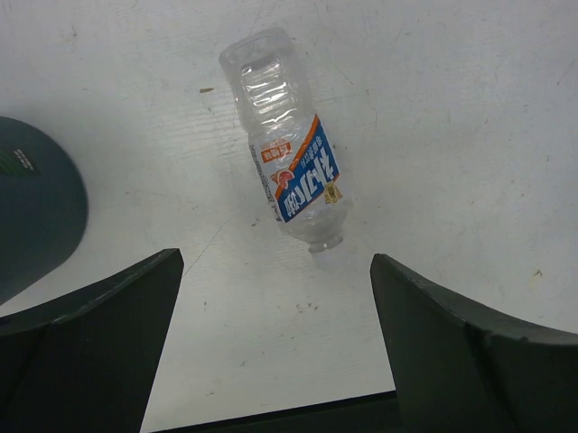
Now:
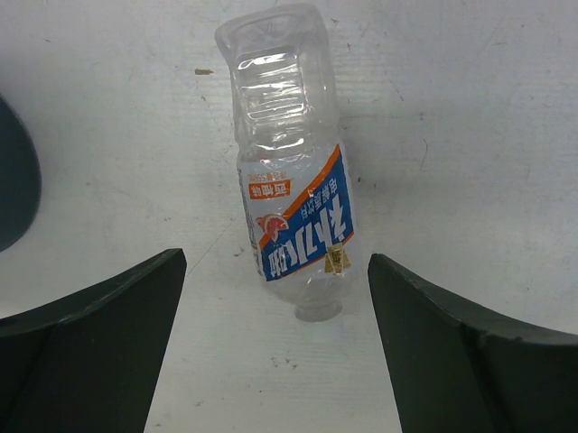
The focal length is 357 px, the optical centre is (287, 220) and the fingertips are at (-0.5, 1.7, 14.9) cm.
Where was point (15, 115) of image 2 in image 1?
[63, 151]
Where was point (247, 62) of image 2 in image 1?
[246, 70]
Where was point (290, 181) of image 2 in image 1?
[290, 143]
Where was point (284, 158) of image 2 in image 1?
[282, 128]
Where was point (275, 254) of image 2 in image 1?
[289, 199]
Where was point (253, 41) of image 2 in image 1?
[246, 56]
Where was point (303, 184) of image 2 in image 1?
[299, 143]
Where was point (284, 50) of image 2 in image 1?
[269, 57]
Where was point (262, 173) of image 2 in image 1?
[269, 141]
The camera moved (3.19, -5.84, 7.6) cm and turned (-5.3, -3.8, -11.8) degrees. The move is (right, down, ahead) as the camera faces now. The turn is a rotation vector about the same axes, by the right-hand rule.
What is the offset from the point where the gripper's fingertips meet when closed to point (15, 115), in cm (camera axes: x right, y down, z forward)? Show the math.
Same point in image 1: (63, 151)
Lens distortion: small
Without the rotation = (63, 151) rotated by (5.3, 3.8, 11.8) degrees = (111, 77)
Disparity in x = 111 - 15 = 96 px
Pixels from centre = 111 - 287 = -176 px
Depth = (focal length × move right - pixels from centre × move ahead) / disparity = (357 × 3.19 - (-176) × 7.6) / 96 = (1138.83 - (-1337.6)) / 96 = 2476.43 / 96 = 25.8 cm
Right of the camera ≈ -20.0 cm
Down from the camera ≈ -7.7 cm
Offset = (right, down, depth) - fingertips = (-20.0, -7.7, 25.8) - (-0.5, 1.7, 14.9) = (-19.5, -9.4, 10.9) cm
If I closed now, would that point be between the fingertips? no
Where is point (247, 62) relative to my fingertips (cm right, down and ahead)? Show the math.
Same point in image 1: (246, 70)
Lens distortion: small
Without the rotation = (246, 70) rotated by (5.3, 3.8, 11.8) degrees = (305, 27)
Disparity in x = 305 - 247 = 58 px
Pixels from centre = 305 - 287 = 18 px
Depth = (focal length × move right - pixels from centre × move ahead) / disparity = (357 × 3.19 - 18 × 7.6) / 58 = (1138.83 - 136.8) / 58 = 1002.03 / 58 = 17.3 cm
Right of the camera = (x - centre x) × depth / focal length = (247 - 287) × 17.3 / 357 = -1.9 cm
Down from the camera = (y - centre y) × depth / focal length = (62 - 220) × 17.3 / 357 = -7.7 cm
Offset = (right, down, depth) - fingertips = (-1.9, -7.7, 17.3) - (-0.5, 1.7, 14.9) = (-1.4, -9.4, 2.4) cm
If I closed now, would that point be between the fingertips? no
